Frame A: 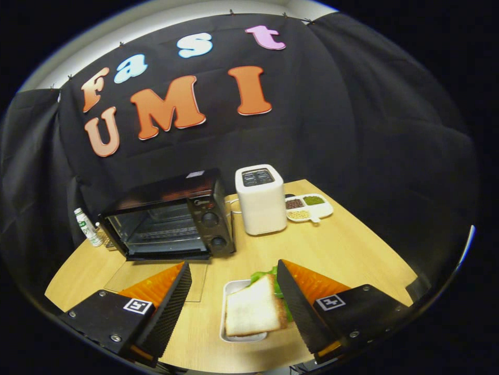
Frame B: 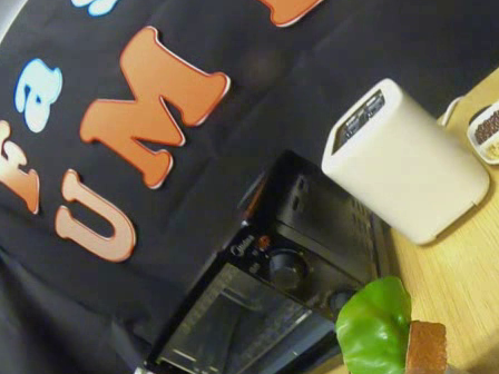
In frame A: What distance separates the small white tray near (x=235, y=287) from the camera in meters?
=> 0.253 m
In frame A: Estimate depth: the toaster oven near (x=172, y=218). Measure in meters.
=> 0.508 m
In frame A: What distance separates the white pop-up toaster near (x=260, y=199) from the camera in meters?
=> 0.397 m
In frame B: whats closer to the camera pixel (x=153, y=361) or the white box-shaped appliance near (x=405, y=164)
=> The white box-shaped appliance near (x=405, y=164)
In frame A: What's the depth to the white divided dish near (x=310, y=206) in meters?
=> 0.487 m
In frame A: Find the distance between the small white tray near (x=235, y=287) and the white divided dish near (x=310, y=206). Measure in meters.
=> 0.337 m
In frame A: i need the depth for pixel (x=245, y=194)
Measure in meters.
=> 0.391 m
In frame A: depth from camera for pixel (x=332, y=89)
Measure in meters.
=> 0.642 m
